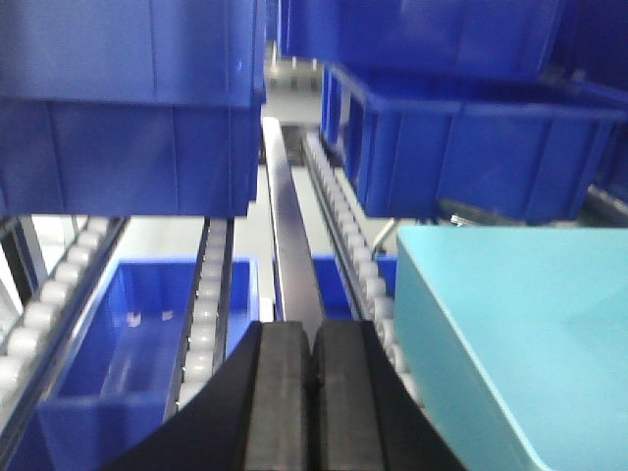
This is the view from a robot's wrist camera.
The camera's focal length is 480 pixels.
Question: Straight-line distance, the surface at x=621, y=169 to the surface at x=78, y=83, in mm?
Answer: 695 millimeters

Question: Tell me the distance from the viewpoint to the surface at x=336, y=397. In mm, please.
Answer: 87 millimeters

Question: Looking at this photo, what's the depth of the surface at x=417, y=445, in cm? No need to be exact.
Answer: 7 centimeters

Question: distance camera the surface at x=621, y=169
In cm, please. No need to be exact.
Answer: 67 centimeters

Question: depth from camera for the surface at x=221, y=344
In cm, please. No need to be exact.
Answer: 43 centimeters

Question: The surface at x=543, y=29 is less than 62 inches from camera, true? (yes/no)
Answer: yes

